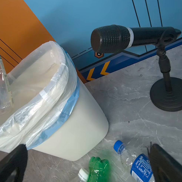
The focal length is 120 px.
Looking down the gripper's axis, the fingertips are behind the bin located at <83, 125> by 186 millimeters.
